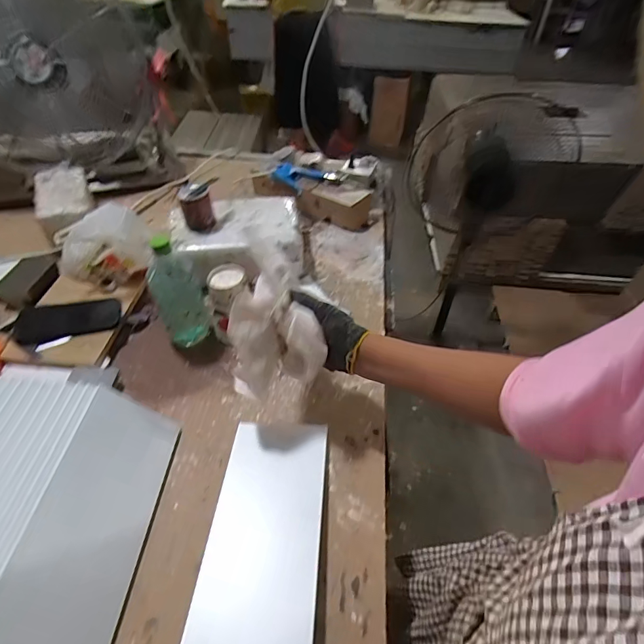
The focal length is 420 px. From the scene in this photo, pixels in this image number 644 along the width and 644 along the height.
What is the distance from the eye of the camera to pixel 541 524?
4.359 feet

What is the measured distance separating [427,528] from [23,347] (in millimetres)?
1227

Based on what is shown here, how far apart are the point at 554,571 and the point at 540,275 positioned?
1.953 meters

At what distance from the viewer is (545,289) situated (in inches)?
75.56

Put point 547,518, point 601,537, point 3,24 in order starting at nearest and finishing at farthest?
1. point 601,537
2. point 3,24
3. point 547,518

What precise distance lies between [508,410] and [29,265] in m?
0.973

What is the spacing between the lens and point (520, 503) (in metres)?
1.366

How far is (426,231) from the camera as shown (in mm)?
2099

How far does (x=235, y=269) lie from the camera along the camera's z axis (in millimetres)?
734

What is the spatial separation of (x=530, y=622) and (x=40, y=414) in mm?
591

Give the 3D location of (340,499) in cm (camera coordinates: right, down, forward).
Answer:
(2.4, 23.6, 55.8)

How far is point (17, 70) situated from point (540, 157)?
172.2 centimetres

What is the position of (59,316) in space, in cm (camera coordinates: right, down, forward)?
(-49.8, -1.1, 79.5)

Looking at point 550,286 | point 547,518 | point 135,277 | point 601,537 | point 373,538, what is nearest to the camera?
point 601,537

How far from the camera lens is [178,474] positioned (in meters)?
0.594

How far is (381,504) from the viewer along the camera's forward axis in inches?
21.81

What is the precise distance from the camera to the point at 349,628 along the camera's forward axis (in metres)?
0.461

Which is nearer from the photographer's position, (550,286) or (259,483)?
(259,483)

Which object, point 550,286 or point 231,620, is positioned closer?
point 231,620

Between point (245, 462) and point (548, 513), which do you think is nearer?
point (245, 462)

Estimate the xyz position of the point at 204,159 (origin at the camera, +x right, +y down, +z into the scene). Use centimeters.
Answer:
(-37.3, -51.9, 133.6)

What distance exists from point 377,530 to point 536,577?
0.326 m

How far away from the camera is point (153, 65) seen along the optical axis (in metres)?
1.150
